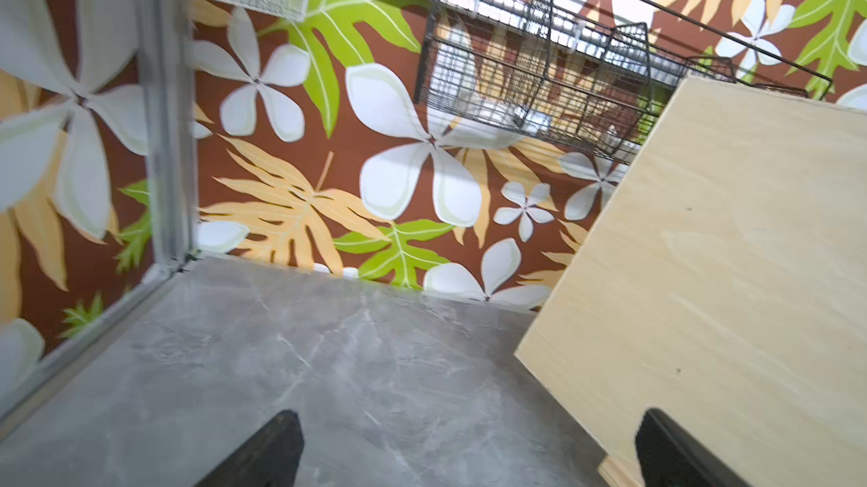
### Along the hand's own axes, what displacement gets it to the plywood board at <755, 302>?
Right: 20.6 cm, down: 6.3 cm, forward: 13.7 cm

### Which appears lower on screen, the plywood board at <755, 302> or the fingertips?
The fingertips

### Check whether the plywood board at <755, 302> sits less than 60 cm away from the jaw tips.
Yes

